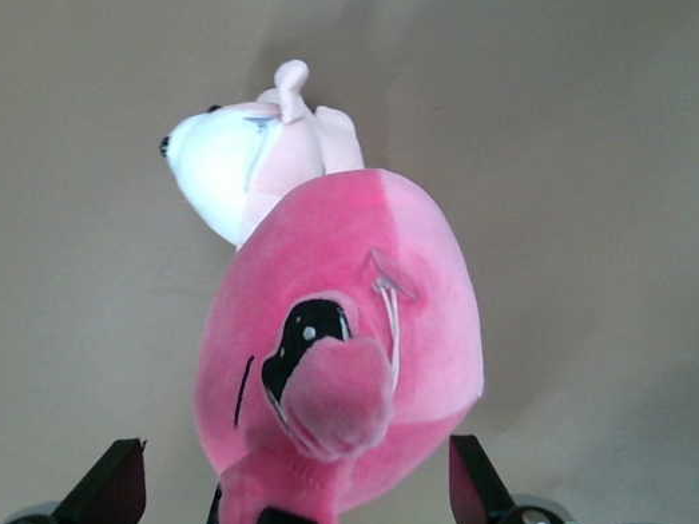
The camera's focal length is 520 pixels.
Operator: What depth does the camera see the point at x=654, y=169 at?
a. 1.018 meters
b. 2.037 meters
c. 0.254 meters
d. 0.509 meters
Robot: d
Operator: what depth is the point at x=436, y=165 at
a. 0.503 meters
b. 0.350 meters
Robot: a
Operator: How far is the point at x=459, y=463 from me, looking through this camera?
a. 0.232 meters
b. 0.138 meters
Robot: b
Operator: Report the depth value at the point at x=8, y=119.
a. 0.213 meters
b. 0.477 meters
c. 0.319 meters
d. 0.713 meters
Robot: b
